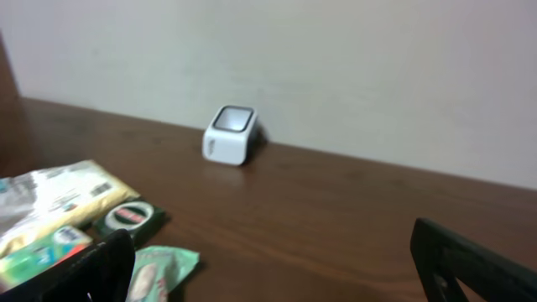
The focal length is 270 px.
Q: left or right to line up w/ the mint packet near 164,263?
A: left
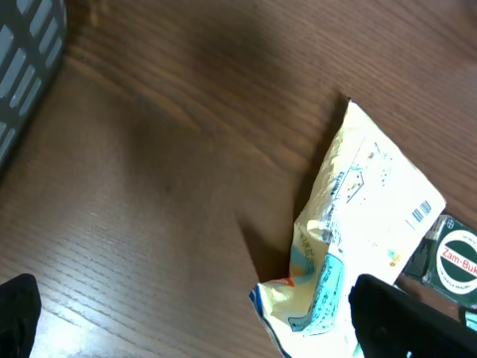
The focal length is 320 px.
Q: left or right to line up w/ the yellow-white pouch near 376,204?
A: right
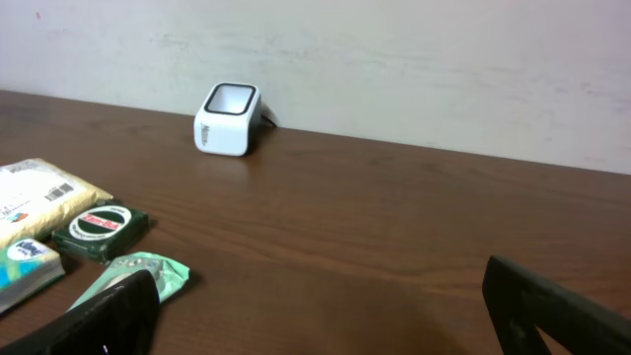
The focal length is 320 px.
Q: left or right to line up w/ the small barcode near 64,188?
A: left
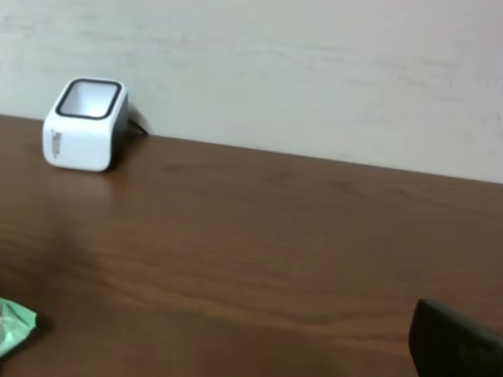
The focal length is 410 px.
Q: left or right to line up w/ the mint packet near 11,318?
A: left
